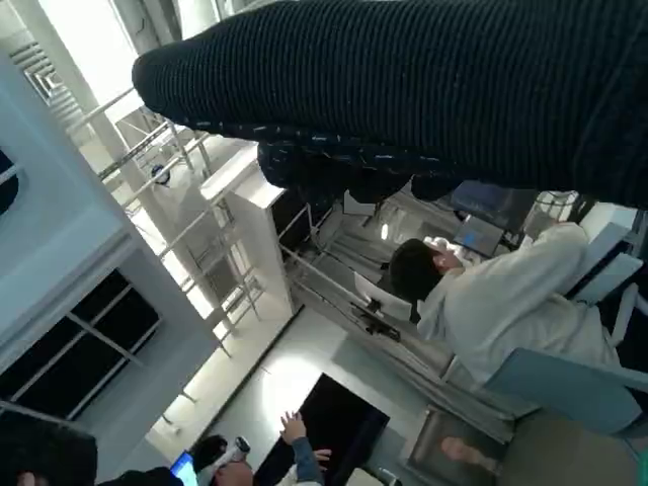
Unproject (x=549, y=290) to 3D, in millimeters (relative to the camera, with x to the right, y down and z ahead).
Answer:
(604, 130, 1083)

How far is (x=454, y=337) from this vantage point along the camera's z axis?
1205 millimetres

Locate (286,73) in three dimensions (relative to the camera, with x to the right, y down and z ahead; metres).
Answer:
(-0.007, -0.031, 0.075)

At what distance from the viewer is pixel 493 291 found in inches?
44.14

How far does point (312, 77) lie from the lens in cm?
7.3

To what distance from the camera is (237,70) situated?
0.079 metres

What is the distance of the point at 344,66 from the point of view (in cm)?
7.0

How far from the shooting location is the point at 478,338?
1142 millimetres

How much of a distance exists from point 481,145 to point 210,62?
0.180ft

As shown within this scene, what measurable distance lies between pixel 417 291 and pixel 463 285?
161 millimetres

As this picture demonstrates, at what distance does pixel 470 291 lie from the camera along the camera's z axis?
115.3 cm

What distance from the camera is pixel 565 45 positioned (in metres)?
0.056

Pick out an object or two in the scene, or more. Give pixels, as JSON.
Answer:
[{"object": "glove", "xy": [405, 91]}, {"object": "seated person", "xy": [506, 294]}]
